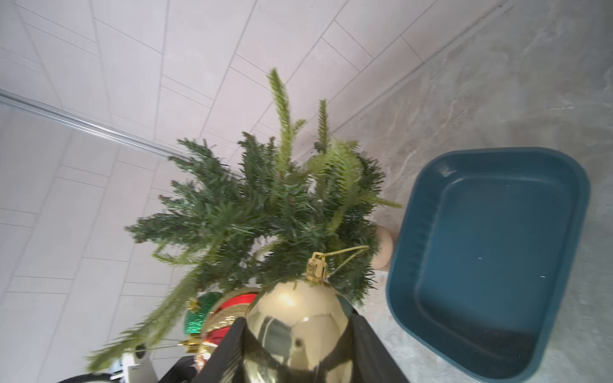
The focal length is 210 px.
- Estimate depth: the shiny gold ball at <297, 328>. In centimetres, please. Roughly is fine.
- 8 cm.
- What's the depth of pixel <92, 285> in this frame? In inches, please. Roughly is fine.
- 25 in.
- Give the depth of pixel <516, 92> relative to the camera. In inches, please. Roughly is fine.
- 12 in.
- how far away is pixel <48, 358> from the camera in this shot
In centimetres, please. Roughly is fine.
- 56 cm.
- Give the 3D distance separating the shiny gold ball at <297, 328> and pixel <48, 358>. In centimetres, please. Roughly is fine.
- 89 cm.
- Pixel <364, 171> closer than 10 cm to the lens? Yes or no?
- No.
